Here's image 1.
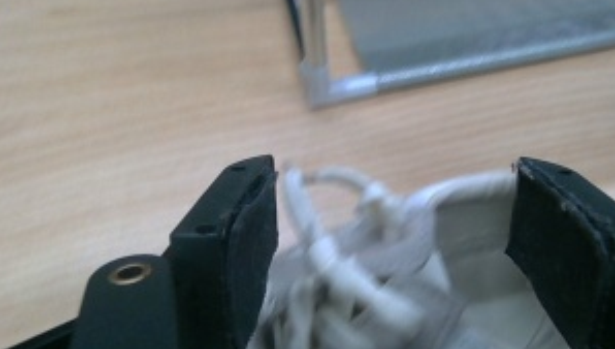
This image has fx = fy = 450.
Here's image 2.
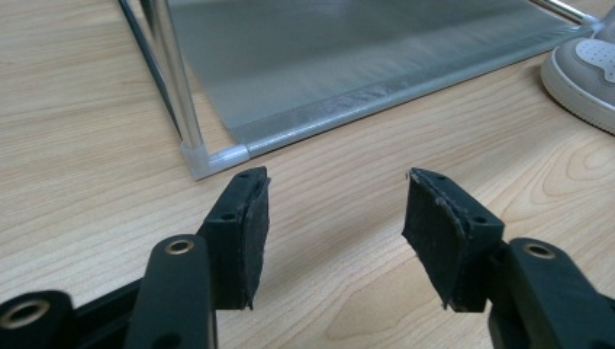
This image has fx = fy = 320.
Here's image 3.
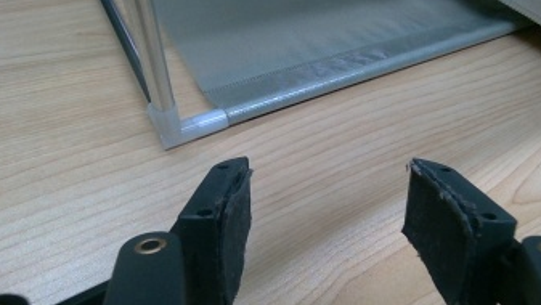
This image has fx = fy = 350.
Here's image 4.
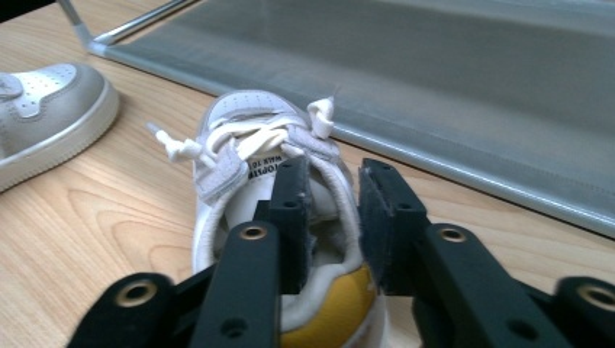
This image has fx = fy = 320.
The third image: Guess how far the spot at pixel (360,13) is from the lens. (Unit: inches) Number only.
11.0

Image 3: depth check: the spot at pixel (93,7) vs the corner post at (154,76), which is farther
spot at pixel (93,7)

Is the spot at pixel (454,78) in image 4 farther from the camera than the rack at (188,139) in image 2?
yes

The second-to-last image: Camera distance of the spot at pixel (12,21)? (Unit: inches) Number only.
9.3

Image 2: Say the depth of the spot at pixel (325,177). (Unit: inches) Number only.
7.9

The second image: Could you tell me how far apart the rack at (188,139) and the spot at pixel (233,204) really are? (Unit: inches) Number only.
3.9

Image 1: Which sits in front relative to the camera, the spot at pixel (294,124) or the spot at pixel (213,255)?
spot at pixel (213,255)

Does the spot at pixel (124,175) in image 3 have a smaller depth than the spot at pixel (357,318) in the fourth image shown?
no

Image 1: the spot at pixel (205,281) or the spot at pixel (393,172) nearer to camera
spot at pixel (205,281)

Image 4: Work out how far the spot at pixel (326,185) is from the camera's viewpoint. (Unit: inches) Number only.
4.5

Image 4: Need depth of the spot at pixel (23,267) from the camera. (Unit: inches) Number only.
6.1

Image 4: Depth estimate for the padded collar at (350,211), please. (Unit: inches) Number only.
4.2

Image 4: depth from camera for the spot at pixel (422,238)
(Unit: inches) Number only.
2.8

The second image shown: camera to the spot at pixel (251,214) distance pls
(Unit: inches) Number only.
3.2

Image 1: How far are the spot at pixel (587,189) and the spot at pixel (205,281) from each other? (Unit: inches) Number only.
2.8

